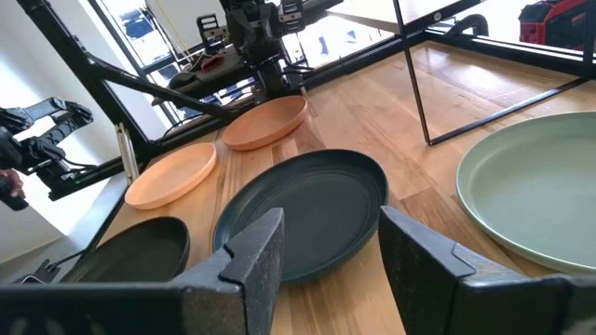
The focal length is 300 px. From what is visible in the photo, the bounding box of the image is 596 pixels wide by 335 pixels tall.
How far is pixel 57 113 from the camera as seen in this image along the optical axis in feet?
2.711

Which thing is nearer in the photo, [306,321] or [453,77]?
[306,321]

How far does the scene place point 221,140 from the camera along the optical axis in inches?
26.63

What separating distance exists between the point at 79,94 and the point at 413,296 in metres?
3.131

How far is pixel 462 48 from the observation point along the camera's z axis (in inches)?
23.07

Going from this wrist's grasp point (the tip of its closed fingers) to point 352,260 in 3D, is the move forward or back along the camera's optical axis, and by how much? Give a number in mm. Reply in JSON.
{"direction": "forward", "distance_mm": 170}

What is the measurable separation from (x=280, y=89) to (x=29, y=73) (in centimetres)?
255.0

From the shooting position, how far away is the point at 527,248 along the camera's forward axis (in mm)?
205

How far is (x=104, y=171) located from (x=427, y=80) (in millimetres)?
776

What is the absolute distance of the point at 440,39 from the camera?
662 millimetres

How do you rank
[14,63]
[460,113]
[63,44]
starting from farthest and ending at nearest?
[14,63]
[63,44]
[460,113]

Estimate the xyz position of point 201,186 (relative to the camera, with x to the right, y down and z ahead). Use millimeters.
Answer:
(-174, 32, 516)

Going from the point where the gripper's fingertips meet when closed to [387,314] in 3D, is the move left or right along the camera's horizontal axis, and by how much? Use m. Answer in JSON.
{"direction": "right", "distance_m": 0.053}

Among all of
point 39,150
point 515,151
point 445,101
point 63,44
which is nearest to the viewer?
point 515,151

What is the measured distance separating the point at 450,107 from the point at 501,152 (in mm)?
136

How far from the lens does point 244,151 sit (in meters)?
0.571

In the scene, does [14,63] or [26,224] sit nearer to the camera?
[14,63]

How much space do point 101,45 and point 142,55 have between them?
0.364 metres

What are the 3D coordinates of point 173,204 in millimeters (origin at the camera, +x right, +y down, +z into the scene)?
(-217, 61, 504)

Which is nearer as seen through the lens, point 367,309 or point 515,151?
point 367,309

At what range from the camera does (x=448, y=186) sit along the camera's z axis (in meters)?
0.308

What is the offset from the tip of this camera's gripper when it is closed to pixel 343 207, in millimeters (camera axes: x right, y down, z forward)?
(33, 24, 221)

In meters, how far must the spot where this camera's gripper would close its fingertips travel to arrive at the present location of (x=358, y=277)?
0.174

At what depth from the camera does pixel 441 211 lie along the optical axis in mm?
285

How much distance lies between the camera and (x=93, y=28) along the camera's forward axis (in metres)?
2.633

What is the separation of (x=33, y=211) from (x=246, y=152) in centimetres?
274.1

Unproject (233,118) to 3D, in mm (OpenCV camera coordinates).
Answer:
(-173, -122, 745)
